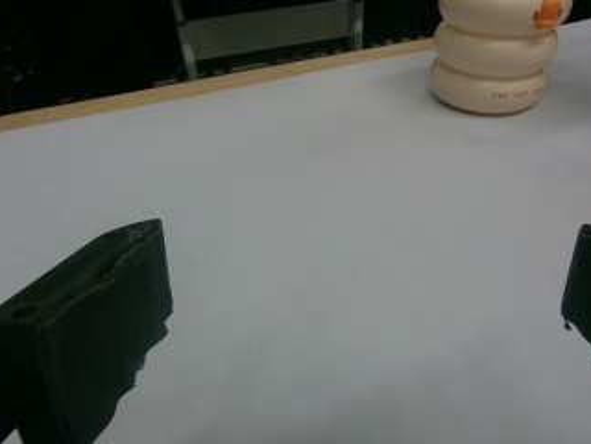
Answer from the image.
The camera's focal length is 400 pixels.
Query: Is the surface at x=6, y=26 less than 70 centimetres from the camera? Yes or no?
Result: No.
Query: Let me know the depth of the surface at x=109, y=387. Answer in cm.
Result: Depth: 7.3 centimetres.
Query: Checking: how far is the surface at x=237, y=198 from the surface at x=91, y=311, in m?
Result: Close to 0.199 metres.
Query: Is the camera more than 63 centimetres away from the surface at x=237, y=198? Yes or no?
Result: No.
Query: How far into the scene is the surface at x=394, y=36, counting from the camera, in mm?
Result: It's roughly 2205 millimetres from the lens.
